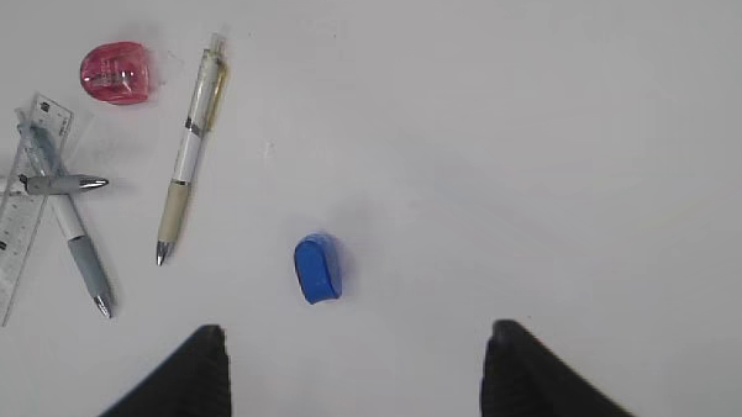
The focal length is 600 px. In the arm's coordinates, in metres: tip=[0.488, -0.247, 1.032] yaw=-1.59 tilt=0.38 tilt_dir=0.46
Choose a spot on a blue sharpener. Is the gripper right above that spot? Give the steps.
Blue sharpener: pixel (315, 260)
Going straight down, the gripper lands at: (417, 217)
Offset right in the image ≈ -0.056 m
Offset up in the image ≈ -0.022 m
Image right, in the arm's axes = (cos(yaw), sin(yaw)) = (cos(-1.59), sin(-1.59)) = (-0.019, -1.000)
Image up, in the arm's axes = (-sin(yaw), cos(yaw)) = (1.000, -0.019)
Move = offset right × image right + offset up × image up = -0.056 × (-0.019, -1.000) + (-0.022) × (1.000, -0.019) = (-0.021, 0.056) m
Goal = tip + move = (0.488, -0.247) + (-0.021, 0.056) = (0.467, -0.191) m
Length of the move = √((-0.021)² + 0.056²) = 0.060 m
Lined up (within 0.02 m)? 0.060 ≥ 0.02, so no
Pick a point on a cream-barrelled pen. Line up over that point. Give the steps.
Cream-barrelled pen: pixel (211, 75)
Going straight down, the gripper lands at: (417, 217)
Offset right in the image ≈ -0.129 m
Offset up in the image ≈ 0.086 m
Image right, in the arm's axes = (cos(yaw), sin(yaw)) = (cos(-1.59), sin(-1.59)) = (-0.019, -1.000)
Image up, in the arm's axes = (-sin(yaw), cos(yaw)) = (1.000, -0.019)
Move = offset right × image right + offset up × image up = -0.129 × (-0.019, -1.000) + 0.086 × (1.000, -0.019) = (0.088, 0.127) m
Goal = tip + move = (0.488, -0.247) + (0.088, 0.127) = (0.576, -0.120) m
Length of the move = √(0.088² + 0.127²) = 0.155 m
Already lined up (within 0.02 m)? 0.155 ≥ 0.02, so no
